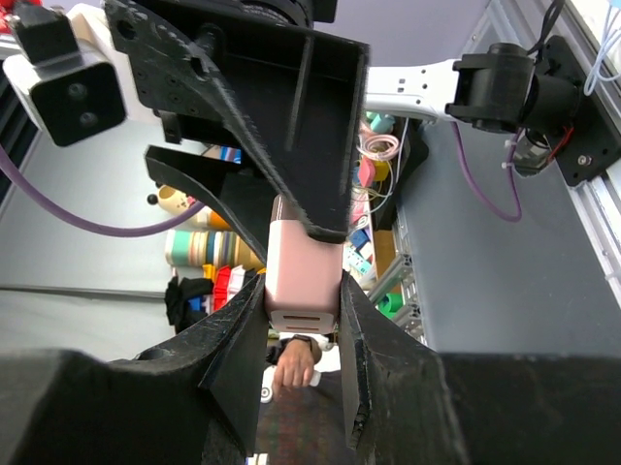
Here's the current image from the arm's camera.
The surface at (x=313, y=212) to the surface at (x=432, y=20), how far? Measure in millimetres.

686

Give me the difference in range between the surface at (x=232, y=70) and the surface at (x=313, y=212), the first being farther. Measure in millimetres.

24

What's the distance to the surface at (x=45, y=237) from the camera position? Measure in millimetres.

2496

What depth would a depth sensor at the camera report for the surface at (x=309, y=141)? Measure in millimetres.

139

